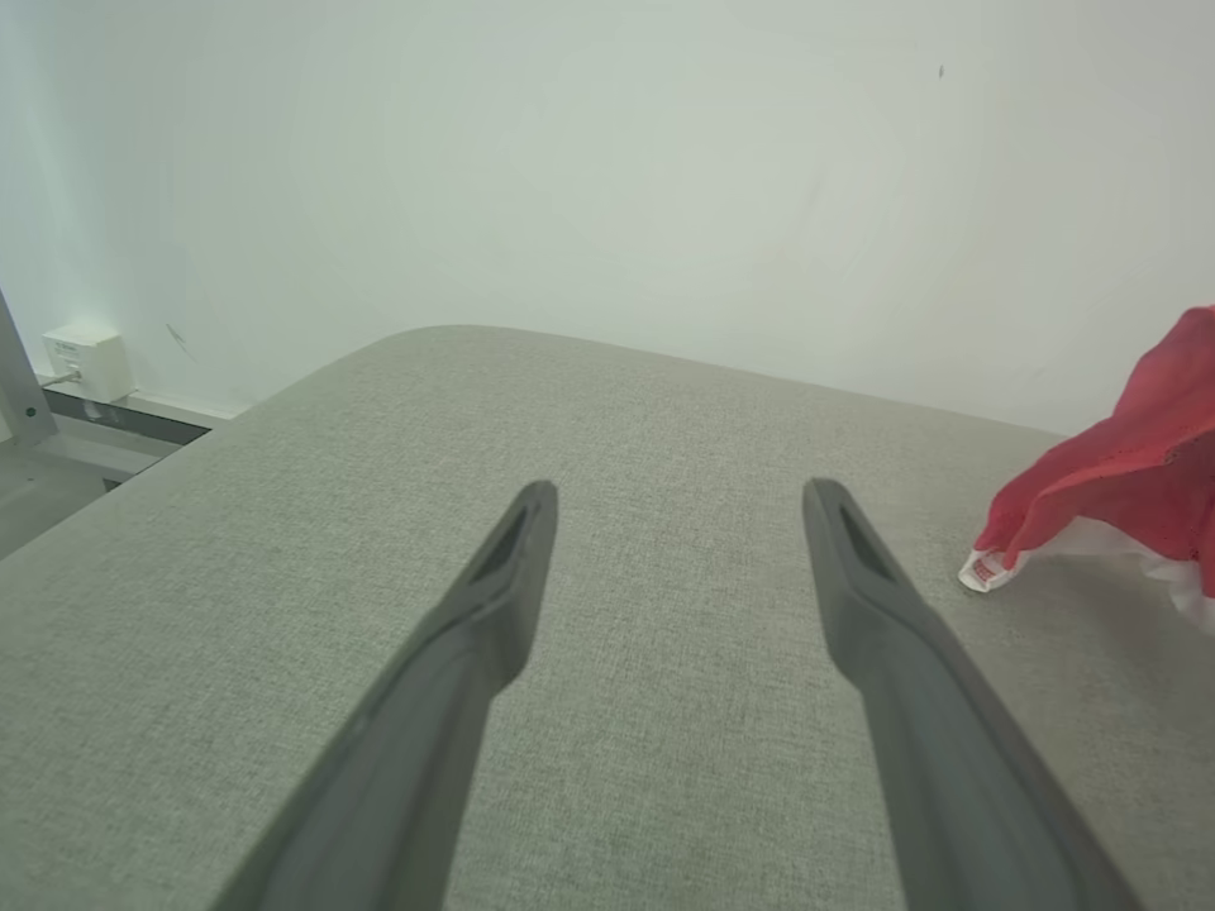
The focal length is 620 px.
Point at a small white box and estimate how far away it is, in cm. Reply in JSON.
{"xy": [84, 346], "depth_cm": 75.0}
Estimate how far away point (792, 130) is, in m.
0.547
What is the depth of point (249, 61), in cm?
59.3
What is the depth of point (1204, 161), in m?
0.502
